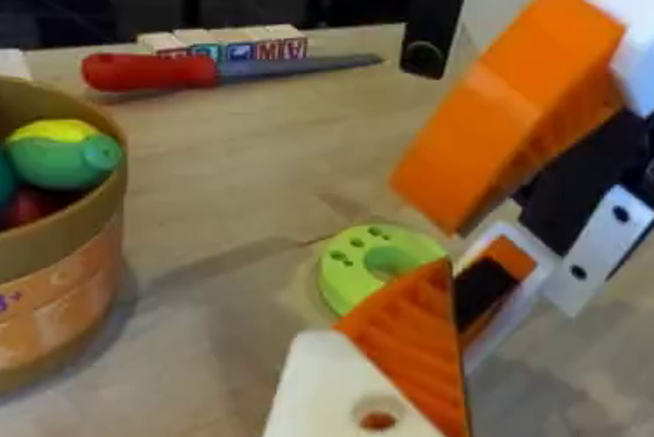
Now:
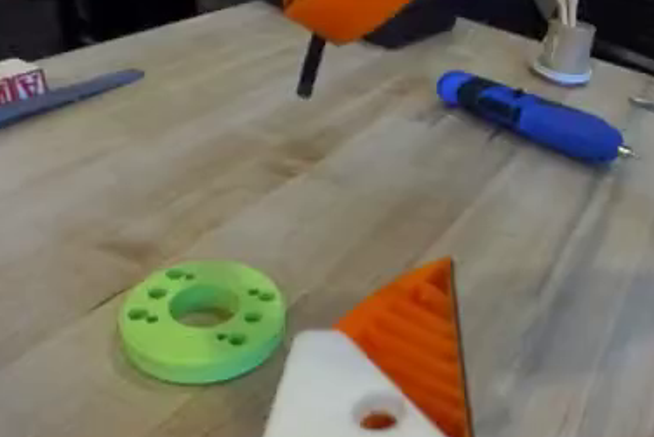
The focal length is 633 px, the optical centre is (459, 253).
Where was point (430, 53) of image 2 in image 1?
hidden
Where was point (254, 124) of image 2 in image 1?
hidden
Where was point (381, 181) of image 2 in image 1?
hidden
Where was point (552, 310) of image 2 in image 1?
out of view
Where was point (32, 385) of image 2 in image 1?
[246, 291]
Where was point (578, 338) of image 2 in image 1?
out of view
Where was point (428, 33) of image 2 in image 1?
hidden
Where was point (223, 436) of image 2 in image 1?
hidden
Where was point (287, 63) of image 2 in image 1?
hidden
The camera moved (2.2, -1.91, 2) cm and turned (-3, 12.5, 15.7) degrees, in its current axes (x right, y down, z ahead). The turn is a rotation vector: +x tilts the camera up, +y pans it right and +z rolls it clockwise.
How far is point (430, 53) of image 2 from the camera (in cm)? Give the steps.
In image 1: hidden, so can't triangulate
Depth by eye ≈ 82.7 cm
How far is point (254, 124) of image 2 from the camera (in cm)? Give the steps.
In image 1: hidden, so can't triangulate
Depth by eye ≈ 58.9 cm
